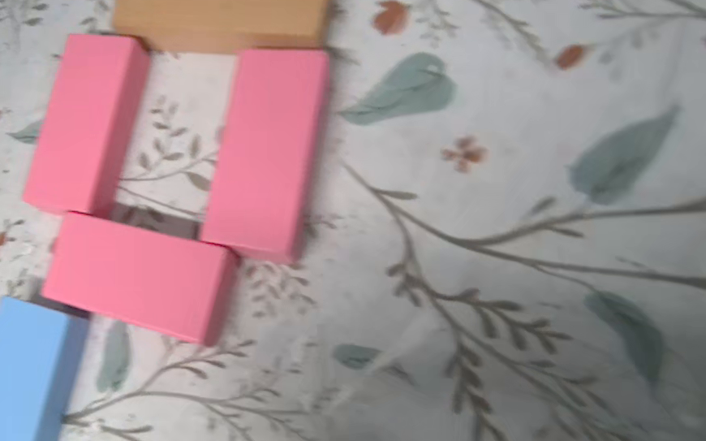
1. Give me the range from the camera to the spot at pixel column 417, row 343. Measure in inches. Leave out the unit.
6.6
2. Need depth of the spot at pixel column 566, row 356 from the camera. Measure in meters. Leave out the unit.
0.164
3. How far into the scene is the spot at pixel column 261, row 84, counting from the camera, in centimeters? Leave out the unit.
17.7
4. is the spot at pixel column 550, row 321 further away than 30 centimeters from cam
no
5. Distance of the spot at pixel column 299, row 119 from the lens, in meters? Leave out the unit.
0.172
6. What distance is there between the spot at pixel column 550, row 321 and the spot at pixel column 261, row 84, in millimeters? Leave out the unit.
105
